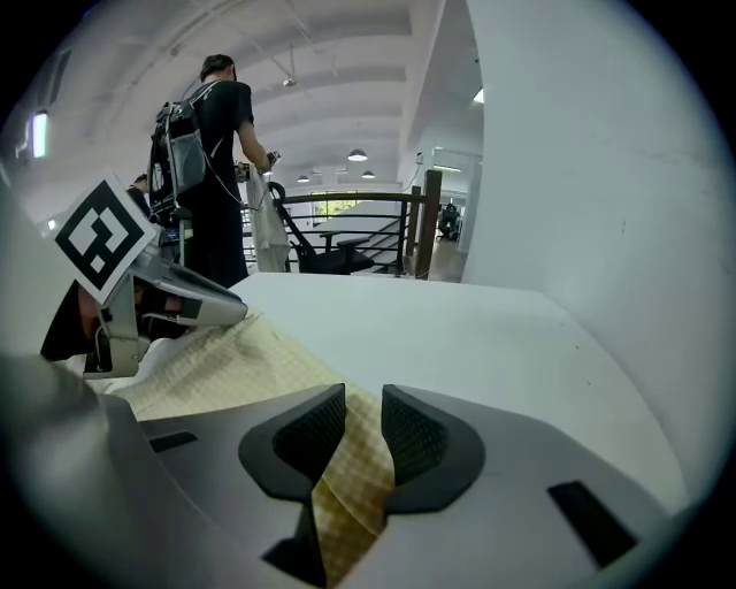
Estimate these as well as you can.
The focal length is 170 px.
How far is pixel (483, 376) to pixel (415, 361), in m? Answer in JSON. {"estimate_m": 0.078}
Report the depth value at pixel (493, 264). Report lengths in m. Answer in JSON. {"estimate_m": 0.461}
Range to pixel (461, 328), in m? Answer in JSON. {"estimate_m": 0.227}
